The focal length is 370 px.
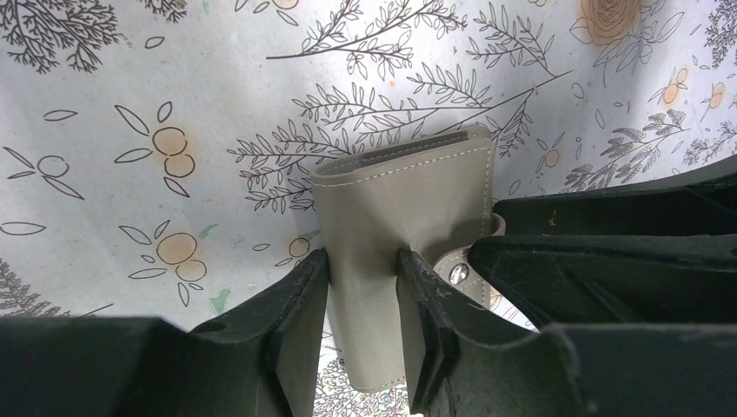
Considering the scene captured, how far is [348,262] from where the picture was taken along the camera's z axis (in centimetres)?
13.9

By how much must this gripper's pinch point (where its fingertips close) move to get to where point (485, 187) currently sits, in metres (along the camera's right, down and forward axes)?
(0.048, -0.029, 0.000)

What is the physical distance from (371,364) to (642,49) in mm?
205

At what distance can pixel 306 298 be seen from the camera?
93mm

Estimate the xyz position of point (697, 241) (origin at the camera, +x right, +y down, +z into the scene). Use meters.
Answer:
(0.095, 0.009, 0.107)

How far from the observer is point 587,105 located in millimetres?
185

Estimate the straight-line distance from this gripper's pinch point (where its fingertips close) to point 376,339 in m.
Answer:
0.037

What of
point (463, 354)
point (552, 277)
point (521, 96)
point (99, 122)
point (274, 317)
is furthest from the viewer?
point (521, 96)

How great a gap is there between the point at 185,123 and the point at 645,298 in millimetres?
152

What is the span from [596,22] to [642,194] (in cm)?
8.4

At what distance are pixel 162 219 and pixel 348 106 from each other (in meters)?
0.074

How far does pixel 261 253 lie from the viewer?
0.464 ft

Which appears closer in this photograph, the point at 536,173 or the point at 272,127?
the point at 272,127

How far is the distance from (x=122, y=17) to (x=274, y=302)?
0.292 ft

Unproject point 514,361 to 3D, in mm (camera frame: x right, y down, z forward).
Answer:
(15, 16, 39)

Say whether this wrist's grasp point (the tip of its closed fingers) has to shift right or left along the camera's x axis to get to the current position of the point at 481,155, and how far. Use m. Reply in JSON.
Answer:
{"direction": "right", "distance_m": 0.044}

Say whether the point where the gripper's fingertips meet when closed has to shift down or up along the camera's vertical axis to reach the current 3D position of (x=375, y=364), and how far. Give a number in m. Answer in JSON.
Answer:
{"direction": "down", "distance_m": 0.049}

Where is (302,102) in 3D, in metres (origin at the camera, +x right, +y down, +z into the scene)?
(-0.024, -0.038, 0.129)

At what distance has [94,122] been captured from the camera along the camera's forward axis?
0.107m

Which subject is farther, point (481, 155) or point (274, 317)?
point (481, 155)

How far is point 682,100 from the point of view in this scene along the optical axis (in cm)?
21.5

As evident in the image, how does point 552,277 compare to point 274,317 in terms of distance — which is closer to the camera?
point 274,317

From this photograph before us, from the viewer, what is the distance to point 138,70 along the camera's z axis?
0.352ft

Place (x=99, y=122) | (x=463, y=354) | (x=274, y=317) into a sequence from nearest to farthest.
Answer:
(x=463, y=354), (x=274, y=317), (x=99, y=122)

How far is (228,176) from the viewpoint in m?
0.127

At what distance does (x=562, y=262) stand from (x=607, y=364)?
104 millimetres

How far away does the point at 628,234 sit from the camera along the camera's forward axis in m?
0.154
